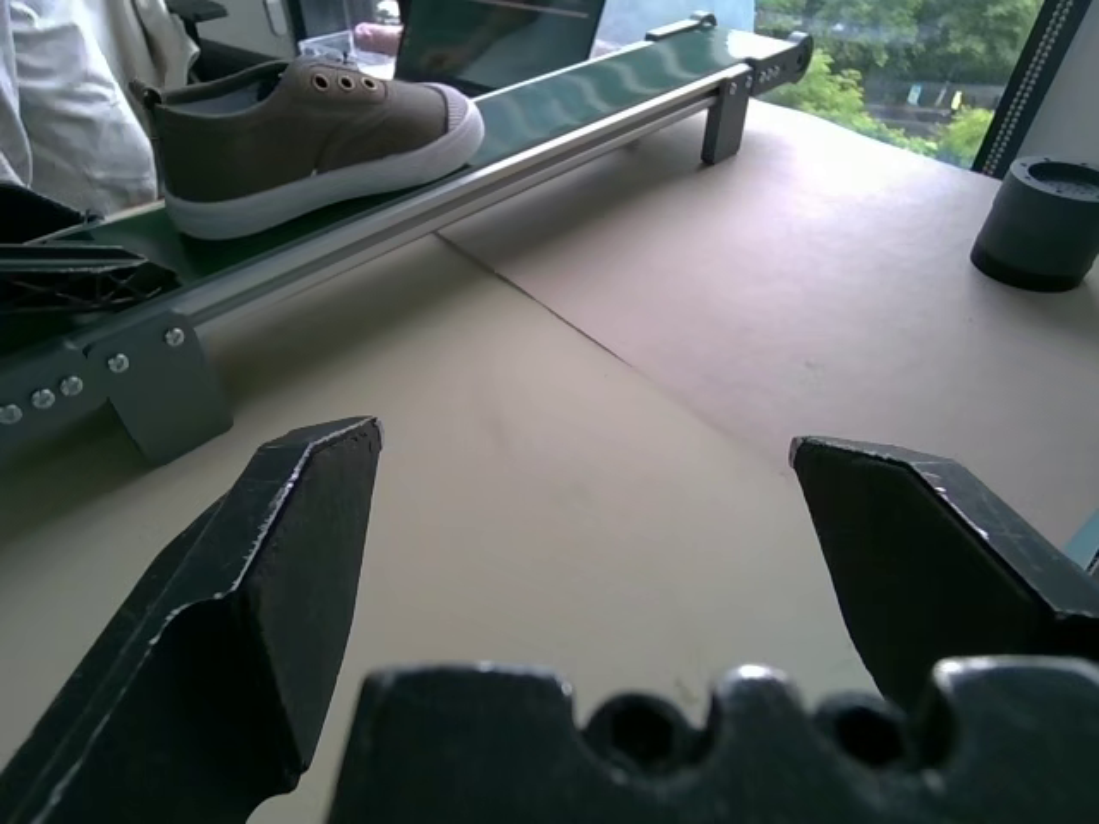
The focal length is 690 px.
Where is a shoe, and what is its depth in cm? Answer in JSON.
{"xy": [301, 139], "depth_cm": 27.9}
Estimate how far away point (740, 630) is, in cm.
20.9
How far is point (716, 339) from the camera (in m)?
0.329
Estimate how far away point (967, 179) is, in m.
0.450
